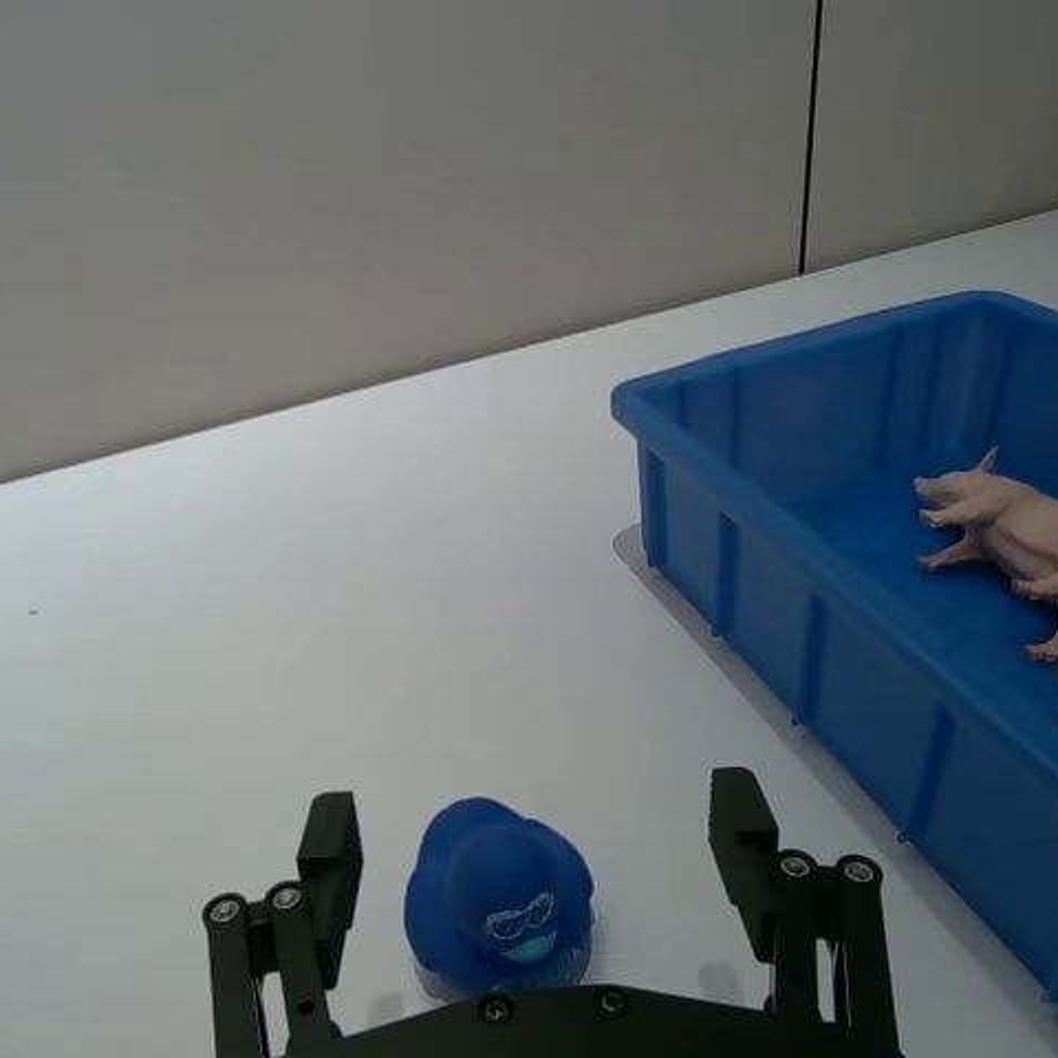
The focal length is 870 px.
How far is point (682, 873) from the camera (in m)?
0.24
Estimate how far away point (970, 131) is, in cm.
60.1
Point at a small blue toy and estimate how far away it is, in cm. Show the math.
Location: (501, 887)
Edge pixels: (404, 899), (591, 899)
Size in pixels = 591 − 404 = 187 px
True size ≈ 4.5 cm
Distance from the camera = focal length × true size / size in pixels = 870 × 4.5 / 187 = 20.9 cm
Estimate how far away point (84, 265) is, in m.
0.44
